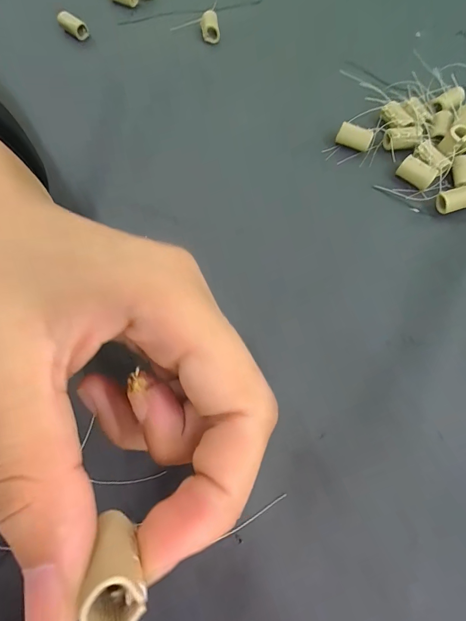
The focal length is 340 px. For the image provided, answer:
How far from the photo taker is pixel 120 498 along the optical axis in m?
0.138

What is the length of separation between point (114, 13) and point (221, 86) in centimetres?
9.8

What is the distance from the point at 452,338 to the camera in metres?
0.161

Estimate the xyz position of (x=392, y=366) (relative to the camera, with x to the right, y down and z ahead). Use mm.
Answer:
(75, 27, 160)

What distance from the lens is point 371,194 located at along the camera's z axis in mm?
199

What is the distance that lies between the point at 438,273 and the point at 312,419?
0.102m

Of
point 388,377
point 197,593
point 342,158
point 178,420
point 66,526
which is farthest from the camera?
point 342,158

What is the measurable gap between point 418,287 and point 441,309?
1.6 cm

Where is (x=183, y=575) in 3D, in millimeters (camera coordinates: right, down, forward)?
(-19, 100, 128)

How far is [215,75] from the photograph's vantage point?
0.247 metres

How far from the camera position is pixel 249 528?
0.137m

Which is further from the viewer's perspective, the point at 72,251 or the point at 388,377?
the point at 388,377

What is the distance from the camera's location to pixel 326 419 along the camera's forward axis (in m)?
0.152

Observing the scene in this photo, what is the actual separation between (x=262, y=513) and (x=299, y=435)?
0.114 ft

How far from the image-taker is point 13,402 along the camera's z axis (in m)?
0.073

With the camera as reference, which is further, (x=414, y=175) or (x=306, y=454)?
(x=414, y=175)

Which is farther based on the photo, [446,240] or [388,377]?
[446,240]

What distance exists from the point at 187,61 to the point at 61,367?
0.775ft

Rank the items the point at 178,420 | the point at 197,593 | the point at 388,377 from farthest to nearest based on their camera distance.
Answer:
the point at 388,377 → the point at 197,593 → the point at 178,420

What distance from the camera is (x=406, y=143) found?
0.205 meters

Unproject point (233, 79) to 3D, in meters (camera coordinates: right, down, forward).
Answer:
(0.000, -0.175, 0.256)

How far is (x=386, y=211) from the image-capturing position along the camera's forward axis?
197 millimetres

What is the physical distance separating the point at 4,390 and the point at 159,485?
89 millimetres
